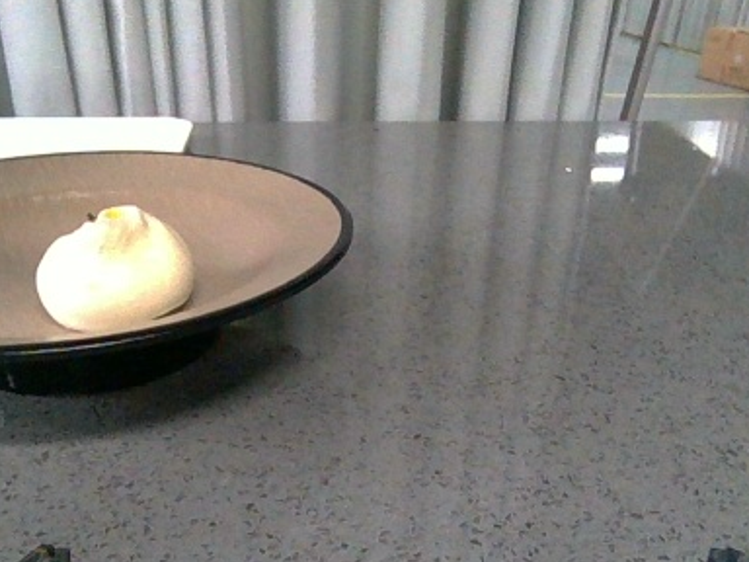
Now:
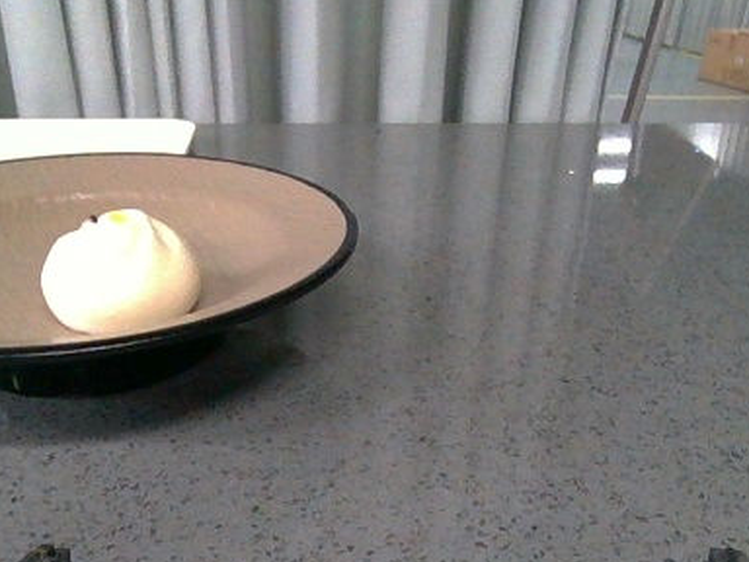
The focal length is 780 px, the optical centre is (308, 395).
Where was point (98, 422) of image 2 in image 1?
[93, 420]
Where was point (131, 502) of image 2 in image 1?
[125, 500]
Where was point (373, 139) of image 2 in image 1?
[370, 137]
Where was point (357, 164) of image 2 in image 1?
[354, 163]
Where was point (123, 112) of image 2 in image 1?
[120, 110]
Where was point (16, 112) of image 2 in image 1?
[13, 111]
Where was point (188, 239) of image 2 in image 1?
[183, 236]
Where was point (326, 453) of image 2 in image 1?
[321, 451]
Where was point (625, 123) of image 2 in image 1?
[623, 121]
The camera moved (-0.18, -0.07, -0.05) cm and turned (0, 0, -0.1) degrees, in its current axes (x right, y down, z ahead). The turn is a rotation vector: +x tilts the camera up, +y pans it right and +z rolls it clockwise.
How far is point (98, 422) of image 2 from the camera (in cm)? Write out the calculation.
In image 1: (93, 420)
Lens distortion: small
Without the rotation = (93, 420) rotated by (0, 0, 0.1) degrees = (93, 420)
Shift in x = 93 - 98 = -5 px, too small to triangulate
Estimated depth ~ 27.7 cm
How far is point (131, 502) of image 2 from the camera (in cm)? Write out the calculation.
In image 1: (125, 500)
Lens distortion: small
Without the rotation = (125, 500) rotated by (0, 0, 0.1) degrees = (125, 500)
Shift in x = 125 - 131 = -6 px, too small to triangulate
Estimated depth ~ 23.7 cm
